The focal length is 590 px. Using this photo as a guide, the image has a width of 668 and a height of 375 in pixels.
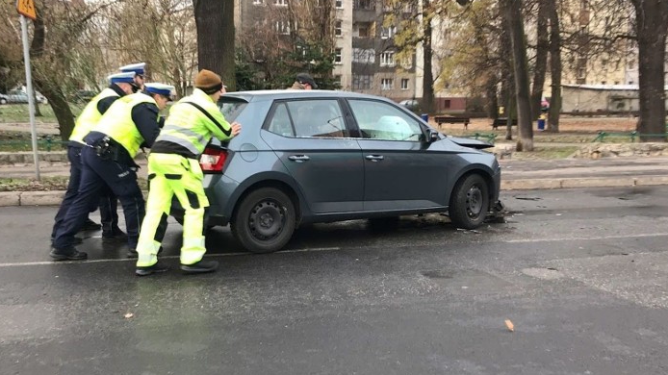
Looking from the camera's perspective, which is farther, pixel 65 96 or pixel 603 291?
pixel 65 96

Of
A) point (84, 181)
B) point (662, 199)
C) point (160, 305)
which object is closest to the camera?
point (160, 305)

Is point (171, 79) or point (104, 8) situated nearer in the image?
point (104, 8)

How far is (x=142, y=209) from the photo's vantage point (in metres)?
6.08

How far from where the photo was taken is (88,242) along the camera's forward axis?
674 centimetres

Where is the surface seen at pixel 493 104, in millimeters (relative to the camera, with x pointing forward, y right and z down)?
(44343, 11751, -6146)

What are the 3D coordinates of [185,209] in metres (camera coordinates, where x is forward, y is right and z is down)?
(5.29, -1.35, 0.20)

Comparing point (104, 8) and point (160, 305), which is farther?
point (104, 8)

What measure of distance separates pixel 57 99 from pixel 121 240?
12.7 metres

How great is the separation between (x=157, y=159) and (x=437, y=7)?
17.0 metres

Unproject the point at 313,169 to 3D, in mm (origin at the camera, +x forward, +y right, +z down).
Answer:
(6311, -225, -190)

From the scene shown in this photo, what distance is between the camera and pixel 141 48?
21.4 m

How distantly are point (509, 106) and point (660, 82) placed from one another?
9.58 metres

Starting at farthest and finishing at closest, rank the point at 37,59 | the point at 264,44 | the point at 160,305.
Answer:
the point at 264,44 > the point at 37,59 > the point at 160,305

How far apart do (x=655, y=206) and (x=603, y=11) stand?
1262 centimetres

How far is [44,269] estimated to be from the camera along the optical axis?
5.52 m

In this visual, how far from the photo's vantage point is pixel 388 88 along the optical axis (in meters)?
69.1

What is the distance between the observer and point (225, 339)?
3958 mm

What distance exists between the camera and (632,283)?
541 cm

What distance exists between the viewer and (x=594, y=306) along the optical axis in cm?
477

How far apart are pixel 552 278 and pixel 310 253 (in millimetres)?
2432

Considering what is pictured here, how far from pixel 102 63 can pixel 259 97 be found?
49.3ft

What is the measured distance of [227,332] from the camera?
13.4ft
